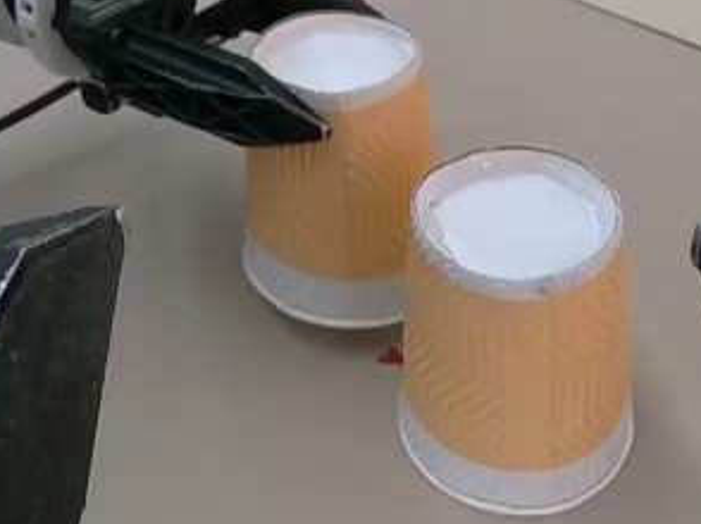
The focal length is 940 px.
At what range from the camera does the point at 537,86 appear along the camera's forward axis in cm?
41.4

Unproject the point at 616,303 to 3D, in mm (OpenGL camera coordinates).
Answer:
(68, -10, -242)

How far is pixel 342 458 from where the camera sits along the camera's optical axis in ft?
0.943

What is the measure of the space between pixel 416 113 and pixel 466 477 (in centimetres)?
10.7

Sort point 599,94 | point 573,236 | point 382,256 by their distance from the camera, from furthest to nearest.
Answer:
point 599,94, point 382,256, point 573,236

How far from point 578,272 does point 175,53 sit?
0.454 feet

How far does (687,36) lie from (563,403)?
0.838ft

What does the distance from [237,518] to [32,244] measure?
211 mm

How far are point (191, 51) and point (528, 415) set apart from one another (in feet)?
0.468

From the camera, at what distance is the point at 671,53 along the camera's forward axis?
422 millimetres

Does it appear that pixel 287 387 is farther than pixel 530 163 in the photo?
Yes

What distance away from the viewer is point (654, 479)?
271mm

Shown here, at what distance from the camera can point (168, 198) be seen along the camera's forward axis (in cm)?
37.9

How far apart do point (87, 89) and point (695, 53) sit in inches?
10.50

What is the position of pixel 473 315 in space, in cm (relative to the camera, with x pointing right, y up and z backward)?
(3.0, -1.3, -23.4)

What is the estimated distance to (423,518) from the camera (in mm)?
271

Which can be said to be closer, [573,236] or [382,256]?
[573,236]

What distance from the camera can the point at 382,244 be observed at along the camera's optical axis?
296 millimetres

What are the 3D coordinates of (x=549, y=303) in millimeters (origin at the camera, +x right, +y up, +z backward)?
(48, -9, -228)

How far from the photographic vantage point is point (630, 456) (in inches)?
10.92

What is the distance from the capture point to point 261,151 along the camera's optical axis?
0.945 ft

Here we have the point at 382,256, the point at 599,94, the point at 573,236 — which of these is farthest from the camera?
the point at 599,94
